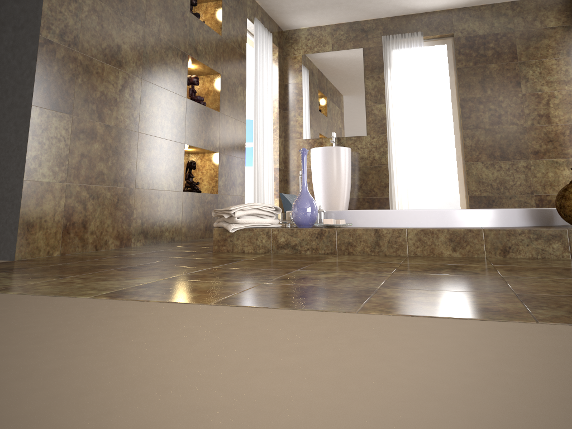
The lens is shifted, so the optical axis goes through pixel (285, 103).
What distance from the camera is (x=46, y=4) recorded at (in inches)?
96.7

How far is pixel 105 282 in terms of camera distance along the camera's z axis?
1449 mm

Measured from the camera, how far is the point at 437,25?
564cm

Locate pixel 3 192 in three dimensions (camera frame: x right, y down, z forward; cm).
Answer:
(-133, 42, 226)

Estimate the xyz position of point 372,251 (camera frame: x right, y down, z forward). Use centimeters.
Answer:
(41, 70, 228)

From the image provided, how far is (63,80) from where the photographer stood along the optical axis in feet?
8.30

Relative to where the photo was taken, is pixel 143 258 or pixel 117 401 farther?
pixel 143 258

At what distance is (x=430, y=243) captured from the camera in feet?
7.25

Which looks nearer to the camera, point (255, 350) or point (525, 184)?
point (255, 350)

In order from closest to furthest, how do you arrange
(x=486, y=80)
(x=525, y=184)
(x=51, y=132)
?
(x=51, y=132), (x=525, y=184), (x=486, y=80)

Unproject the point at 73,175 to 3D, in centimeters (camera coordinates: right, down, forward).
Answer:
(-112, 38, 254)

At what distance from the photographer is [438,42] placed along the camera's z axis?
5.69 m

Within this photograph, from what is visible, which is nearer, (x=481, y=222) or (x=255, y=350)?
(x=255, y=350)

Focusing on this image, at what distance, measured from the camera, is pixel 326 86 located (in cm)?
591

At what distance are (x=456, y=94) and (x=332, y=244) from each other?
3.69m

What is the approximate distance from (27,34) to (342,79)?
13.0ft

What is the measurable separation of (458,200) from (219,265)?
6.46m

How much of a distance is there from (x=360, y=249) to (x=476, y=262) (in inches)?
22.2

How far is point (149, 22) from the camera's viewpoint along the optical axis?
3330 mm

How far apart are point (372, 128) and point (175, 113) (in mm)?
2761

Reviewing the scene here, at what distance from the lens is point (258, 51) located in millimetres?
5224

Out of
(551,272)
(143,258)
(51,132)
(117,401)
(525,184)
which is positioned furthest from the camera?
(525,184)

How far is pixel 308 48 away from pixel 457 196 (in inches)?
140
